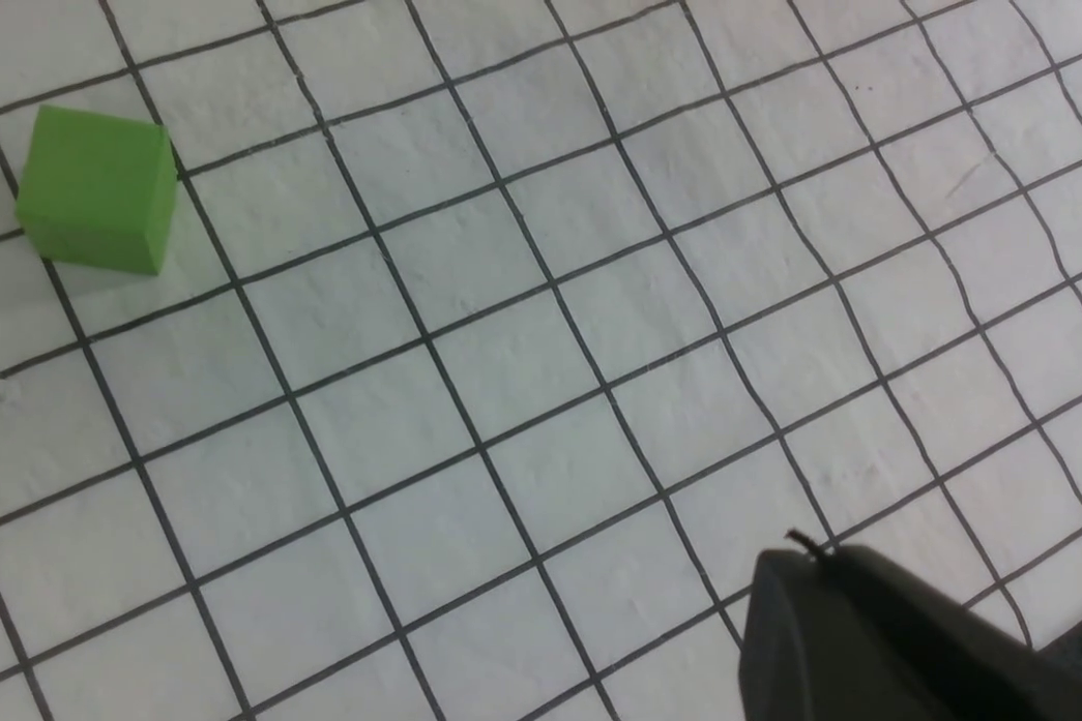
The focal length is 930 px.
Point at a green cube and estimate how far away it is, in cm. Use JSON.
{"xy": [95, 203], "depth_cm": 25.6}
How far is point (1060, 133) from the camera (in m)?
0.373
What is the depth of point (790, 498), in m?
0.313
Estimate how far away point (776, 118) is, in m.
0.348
